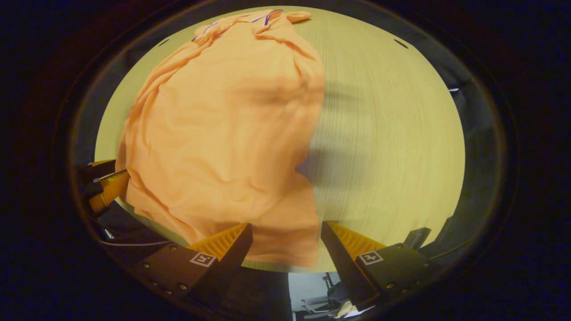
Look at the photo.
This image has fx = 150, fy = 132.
The point at column 314, row 269 appears at a camera distance of 13.5 centimetres.
The point at column 203, row 69 is at a depth of 11.9 centimetres.
The estimated depth of the point at column 250, row 95 from the camera is 12.1 centimetres.
The estimated depth of the point at column 195, row 112 from the camera is 11.8 centimetres.
The depth of the point at column 265, row 214 is 12.5 centimetres.
